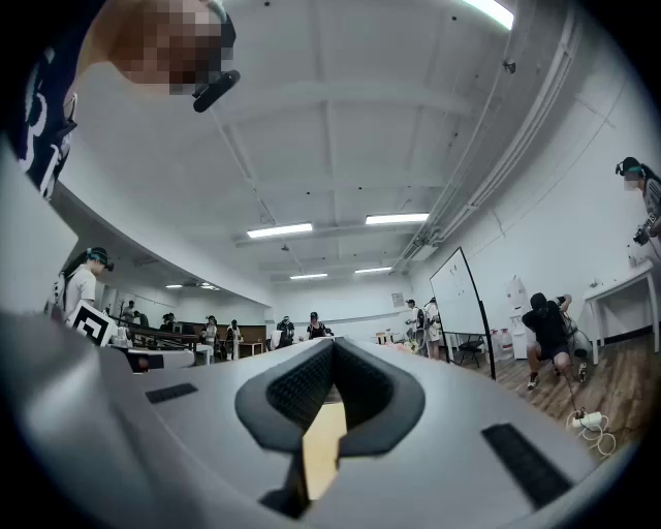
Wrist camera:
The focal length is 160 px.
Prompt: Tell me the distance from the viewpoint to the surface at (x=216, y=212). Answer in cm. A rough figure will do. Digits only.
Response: 322

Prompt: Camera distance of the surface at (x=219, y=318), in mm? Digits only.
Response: 5639

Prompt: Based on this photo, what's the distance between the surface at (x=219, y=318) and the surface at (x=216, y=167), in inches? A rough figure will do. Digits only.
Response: 237

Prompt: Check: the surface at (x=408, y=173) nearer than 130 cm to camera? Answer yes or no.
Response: No

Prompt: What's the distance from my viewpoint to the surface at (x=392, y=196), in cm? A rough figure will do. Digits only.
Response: 340

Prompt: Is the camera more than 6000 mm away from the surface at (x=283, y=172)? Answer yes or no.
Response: No

